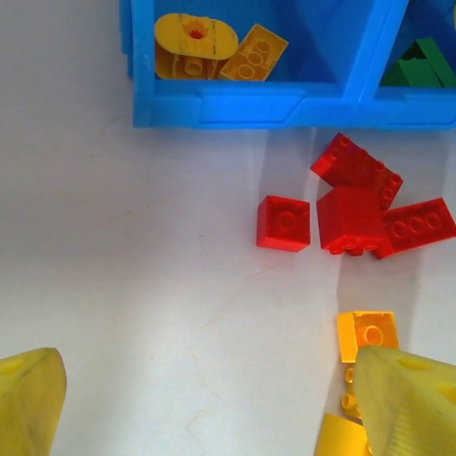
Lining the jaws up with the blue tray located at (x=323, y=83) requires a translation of 8 cm right and 5 cm up.
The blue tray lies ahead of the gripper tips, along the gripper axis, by 20 cm.
